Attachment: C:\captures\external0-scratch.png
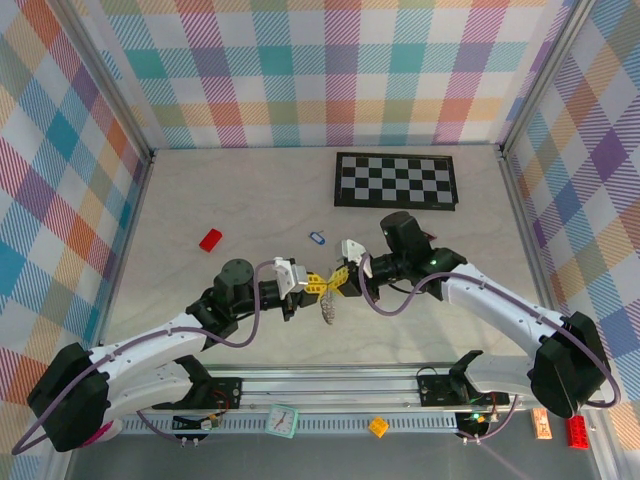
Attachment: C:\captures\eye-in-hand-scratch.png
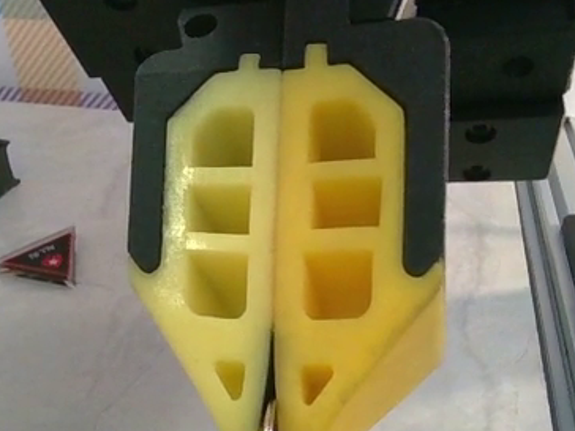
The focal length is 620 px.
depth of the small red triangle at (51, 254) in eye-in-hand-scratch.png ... 0.454 m
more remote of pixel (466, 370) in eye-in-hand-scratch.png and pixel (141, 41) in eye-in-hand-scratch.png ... Pixel (466, 370) in eye-in-hand-scratch.png
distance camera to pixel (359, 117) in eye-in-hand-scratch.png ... 0.099 m
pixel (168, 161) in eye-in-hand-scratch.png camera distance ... 0.103 m
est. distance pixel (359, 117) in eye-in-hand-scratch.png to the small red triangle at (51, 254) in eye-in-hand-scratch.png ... 0.404 m
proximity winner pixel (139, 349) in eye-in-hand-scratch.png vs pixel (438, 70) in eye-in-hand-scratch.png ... Pixel (438, 70) in eye-in-hand-scratch.png
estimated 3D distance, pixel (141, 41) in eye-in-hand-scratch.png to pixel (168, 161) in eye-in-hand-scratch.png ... 0.038 m
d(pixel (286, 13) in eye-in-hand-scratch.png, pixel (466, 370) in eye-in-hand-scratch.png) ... 0.316 m
